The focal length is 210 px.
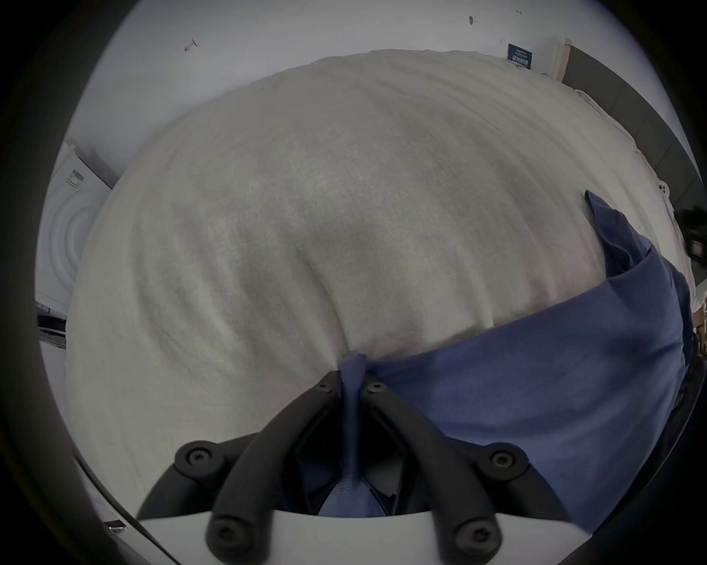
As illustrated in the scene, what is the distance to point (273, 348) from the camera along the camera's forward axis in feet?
0.320

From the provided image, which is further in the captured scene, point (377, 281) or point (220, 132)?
point (220, 132)

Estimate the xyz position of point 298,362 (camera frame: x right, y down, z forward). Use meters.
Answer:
(-0.027, 0.038, 0.094)

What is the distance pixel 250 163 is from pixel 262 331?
0.151 meters

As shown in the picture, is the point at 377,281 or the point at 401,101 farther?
the point at 401,101

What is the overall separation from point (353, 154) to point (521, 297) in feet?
0.485

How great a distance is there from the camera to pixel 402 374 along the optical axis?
0.103 m

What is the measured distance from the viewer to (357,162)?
0.134m

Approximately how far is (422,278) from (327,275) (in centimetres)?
4.9

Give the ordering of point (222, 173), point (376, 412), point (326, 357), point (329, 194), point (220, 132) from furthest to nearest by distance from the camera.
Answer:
point (220, 132) > point (222, 173) > point (329, 194) > point (326, 357) > point (376, 412)

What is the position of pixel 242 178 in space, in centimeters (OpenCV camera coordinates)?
(-9.5, -8.9, 14.8)

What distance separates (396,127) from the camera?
148 mm

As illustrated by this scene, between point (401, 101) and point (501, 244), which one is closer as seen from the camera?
point (501, 244)

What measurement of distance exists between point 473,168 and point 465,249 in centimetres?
7.4

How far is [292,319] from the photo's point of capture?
102 millimetres

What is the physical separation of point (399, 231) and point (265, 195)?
0.322 feet

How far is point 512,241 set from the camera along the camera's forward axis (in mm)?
101

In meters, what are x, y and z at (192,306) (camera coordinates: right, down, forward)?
(-0.108, 0.016, 0.112)

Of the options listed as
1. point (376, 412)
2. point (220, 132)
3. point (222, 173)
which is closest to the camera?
point (376, 412)

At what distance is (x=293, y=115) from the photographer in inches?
7.19

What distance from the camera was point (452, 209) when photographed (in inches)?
4.42

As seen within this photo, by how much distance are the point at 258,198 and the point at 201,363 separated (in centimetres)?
11.8

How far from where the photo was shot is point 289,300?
0.105m
